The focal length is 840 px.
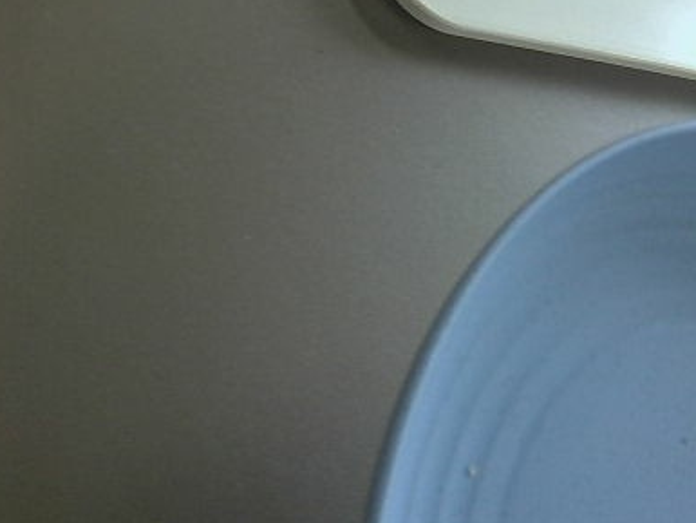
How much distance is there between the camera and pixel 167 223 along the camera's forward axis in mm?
234

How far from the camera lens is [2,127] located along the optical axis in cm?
21.5

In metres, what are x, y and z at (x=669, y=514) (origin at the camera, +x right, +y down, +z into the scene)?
(0.074, 0.058, 0.205)

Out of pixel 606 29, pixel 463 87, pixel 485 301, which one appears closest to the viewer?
pixel 485 301

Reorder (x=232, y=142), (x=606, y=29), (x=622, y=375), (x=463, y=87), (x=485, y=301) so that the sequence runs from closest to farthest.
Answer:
(x=485, y=301) → (x=622, y=375) → (x=232, y=142) → (x=463, y=87) → (x=606, y=29)

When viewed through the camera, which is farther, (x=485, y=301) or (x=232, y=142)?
(x=232, y=142)

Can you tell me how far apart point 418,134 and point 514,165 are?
0.138ft

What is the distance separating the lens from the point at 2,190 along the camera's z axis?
212 mm

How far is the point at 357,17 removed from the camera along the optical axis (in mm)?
282

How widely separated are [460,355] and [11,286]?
0.114m

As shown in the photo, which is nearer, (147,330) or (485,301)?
(485,301)

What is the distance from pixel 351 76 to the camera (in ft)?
0.906

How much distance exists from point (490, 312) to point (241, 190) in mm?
97

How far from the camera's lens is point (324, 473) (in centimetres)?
24.6

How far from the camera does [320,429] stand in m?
0.248

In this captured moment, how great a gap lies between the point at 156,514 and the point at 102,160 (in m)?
0.095

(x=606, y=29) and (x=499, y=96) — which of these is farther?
(x=606, y=29)

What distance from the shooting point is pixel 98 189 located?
22.6cm

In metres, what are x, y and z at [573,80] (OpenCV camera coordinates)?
(0.089, -0.071, 0.332)

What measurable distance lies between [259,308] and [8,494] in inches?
3.24

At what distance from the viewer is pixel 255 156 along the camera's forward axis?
252 mm

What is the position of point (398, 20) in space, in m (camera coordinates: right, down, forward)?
(0.018, -0.084, 0.291)

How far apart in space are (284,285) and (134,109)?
0.221 feet
